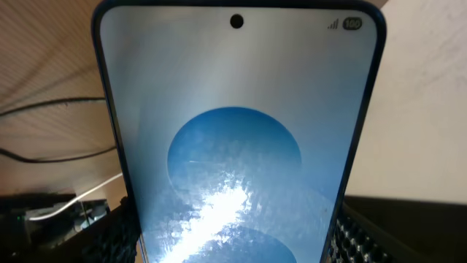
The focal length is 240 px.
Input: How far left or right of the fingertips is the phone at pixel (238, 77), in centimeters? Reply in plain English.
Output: From here, 0.2 centimeters to the right.
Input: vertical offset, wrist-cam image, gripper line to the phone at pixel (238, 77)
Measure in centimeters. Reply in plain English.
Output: You need 5.6 centimeters up.
